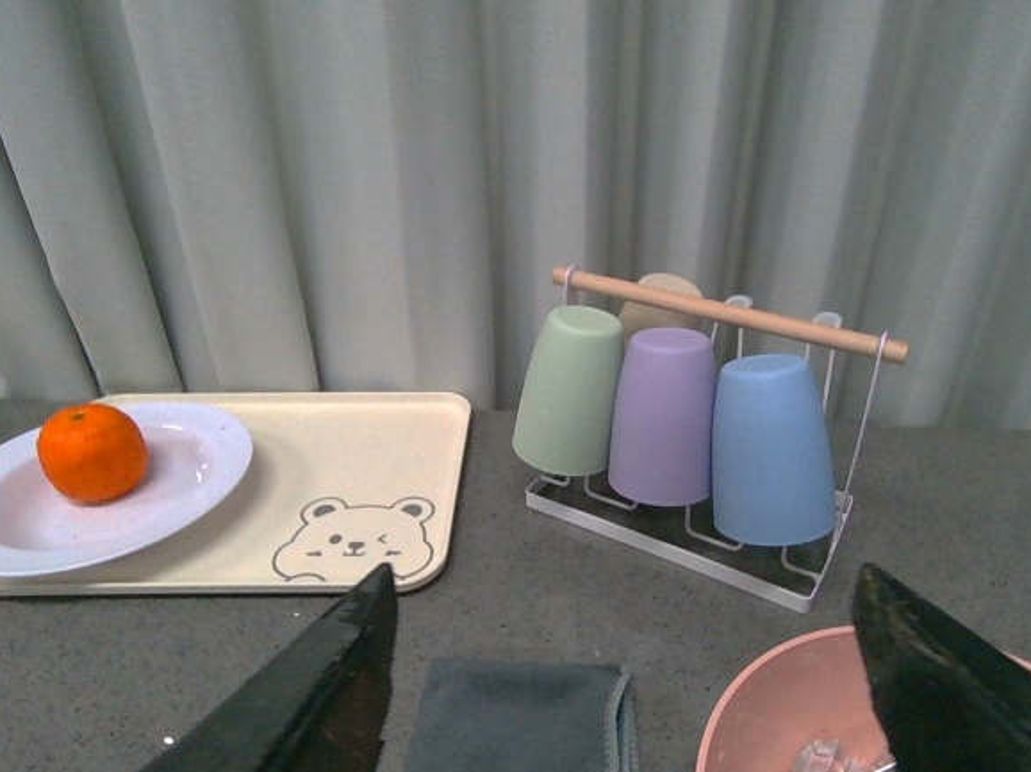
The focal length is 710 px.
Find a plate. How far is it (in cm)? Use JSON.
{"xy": [40, 533], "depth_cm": 54.0}
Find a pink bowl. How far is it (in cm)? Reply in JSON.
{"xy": [805, 690], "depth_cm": 33.6}
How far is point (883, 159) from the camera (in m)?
0.613
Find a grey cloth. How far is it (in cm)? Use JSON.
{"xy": [523, 747], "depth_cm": 37.5}
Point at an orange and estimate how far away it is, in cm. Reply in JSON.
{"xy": [91, 444], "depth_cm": 54.1}
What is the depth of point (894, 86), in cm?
57.8
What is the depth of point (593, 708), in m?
0.385
